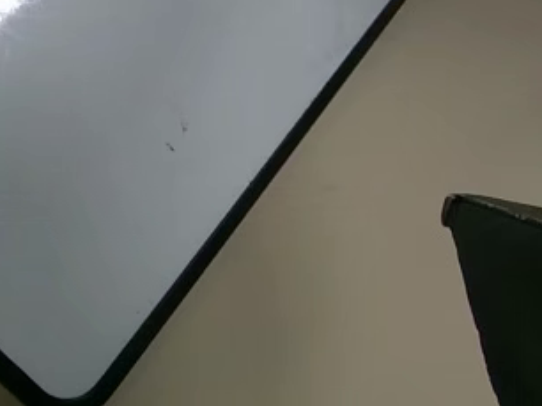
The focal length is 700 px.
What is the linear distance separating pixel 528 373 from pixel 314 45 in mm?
141

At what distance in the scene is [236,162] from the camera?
0.19m

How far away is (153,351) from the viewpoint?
17.6 centimetres

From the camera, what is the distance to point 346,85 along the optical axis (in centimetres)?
23.5

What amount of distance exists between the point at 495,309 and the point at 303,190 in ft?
0.38

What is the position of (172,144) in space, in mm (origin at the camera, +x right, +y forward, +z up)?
(-25, 177, 15)

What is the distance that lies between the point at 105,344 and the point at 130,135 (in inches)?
1.99

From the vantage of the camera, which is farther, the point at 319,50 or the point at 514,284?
the point at 319,50

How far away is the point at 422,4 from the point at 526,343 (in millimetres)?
194

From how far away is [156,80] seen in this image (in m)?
0.18

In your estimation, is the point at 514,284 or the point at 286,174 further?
the point at 286,174

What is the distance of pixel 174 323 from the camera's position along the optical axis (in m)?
0.18

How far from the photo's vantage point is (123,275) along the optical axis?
16.2cm

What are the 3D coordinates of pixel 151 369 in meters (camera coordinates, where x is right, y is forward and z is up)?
(-0.030, 0.174, -0.041)

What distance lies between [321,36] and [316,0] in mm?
11

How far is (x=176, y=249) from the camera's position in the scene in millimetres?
172

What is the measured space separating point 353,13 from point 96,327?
0.424 ft

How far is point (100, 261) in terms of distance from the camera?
0.16 meters

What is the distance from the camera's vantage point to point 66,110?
0.16 m

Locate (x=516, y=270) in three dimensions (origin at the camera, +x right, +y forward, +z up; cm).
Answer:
(3.0, 9.2, -0.8)
